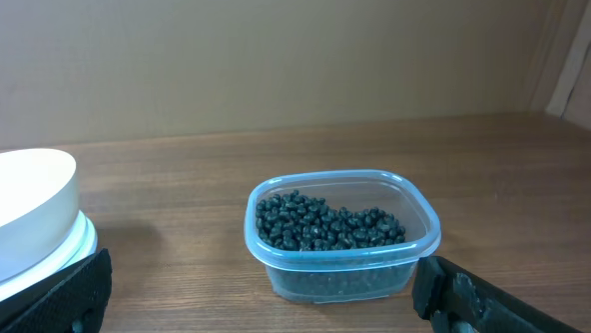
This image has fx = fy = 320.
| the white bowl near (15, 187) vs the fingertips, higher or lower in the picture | higher |
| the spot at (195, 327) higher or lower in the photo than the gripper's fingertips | lower |
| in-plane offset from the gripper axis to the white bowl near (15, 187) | left 29.1 centimetres, down 11.7 centimetres |
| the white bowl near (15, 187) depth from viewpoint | 36.6 centimetres |
